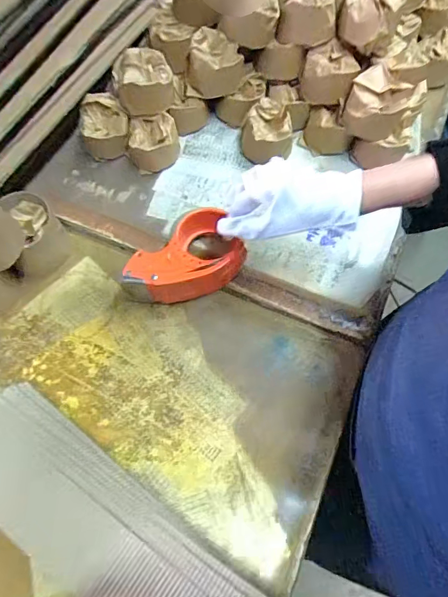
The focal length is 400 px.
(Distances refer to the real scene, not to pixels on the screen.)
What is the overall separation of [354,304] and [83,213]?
15.71 inches

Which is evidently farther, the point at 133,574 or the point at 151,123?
the point at 151,123

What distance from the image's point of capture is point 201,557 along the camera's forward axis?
1.255 ft

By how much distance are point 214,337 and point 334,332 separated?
15.3 cm

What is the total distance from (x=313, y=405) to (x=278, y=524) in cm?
13.5

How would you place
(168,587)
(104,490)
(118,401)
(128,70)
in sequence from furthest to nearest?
1. (128,70)
2. (118,401)
3. (104,490)
4. (168,587)

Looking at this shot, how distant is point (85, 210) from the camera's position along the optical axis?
0.587m

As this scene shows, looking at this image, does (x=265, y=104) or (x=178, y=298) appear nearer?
(x=178, y=298)

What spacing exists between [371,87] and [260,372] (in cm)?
41.3

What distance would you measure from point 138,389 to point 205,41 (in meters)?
0.497

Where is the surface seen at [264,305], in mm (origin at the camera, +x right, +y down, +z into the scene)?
(54, 9, 527)

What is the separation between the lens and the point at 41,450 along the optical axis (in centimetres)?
41.3

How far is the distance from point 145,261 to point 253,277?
14.4cm

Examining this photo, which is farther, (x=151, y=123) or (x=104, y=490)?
(x=151, y=123)

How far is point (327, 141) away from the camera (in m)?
0.595

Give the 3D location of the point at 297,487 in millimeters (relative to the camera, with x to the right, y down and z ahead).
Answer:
(82, 210, 445)

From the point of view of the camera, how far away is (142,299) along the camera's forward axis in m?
0.533

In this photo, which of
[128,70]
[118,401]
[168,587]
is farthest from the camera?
[128,70]

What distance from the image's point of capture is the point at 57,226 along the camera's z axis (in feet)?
1.877

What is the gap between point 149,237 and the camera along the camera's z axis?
571 mm

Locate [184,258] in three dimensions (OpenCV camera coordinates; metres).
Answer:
(-0.047, -0.048, 0.487)

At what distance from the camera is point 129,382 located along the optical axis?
48.9 cm

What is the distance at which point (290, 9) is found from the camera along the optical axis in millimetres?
538
